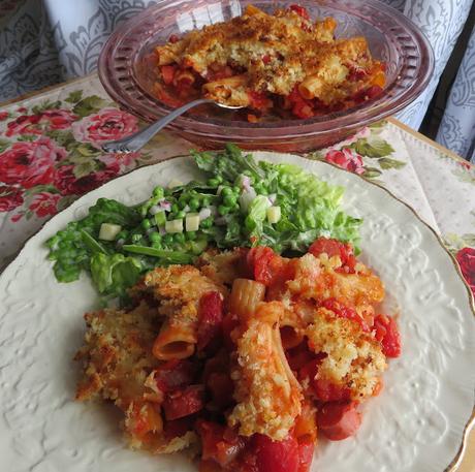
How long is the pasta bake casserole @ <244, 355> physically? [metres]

My estimate is 0.148 metres.

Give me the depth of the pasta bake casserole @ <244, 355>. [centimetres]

The camera is 35.3 centimetres from the pasta bake casserole @ <244, 355>.

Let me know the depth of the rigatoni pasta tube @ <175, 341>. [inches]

It's roughly 14.7 inches from the lens.

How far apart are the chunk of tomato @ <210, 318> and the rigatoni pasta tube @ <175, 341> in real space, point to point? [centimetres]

I get 2.0 centimetres.

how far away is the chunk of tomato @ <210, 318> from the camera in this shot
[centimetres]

37.8 centimetres.

